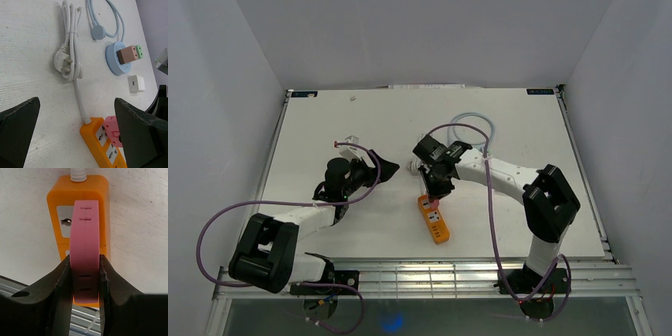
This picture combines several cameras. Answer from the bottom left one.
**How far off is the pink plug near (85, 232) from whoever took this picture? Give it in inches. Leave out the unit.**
4.4

